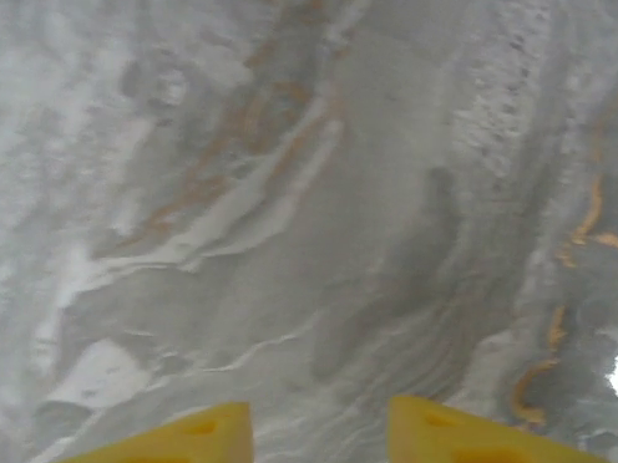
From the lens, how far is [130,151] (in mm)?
136

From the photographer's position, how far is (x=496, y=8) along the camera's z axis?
104 mm

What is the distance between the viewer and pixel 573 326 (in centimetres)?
10.4

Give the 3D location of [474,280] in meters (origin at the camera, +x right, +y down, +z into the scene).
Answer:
(0.038, 0.011, 0.110)

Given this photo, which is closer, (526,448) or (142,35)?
(526,448)

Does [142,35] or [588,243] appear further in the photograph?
[142,35]

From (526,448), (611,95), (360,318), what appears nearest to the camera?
(526,448)

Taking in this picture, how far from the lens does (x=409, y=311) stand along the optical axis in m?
0.12

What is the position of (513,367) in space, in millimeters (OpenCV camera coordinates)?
(46, 31, 109)

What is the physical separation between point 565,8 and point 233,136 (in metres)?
0.08

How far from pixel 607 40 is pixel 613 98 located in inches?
0.47

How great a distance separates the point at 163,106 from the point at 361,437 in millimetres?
101

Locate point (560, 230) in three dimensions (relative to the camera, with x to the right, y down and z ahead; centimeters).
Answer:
(5.4, 0.0, 10.4)

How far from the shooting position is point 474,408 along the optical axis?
4.40 inches

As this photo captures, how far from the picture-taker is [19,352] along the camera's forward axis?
15.5 cm

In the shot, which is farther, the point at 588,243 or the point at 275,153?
the point at 275,153

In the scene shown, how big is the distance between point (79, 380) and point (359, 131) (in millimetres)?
112

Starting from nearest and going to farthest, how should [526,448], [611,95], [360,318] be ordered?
[526,448] → [611,95] → [360,318]

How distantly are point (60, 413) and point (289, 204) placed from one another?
0.10m

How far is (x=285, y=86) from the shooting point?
12.0cm

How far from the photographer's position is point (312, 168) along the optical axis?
120 millimetres

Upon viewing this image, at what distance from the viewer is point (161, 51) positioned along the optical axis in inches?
5.12
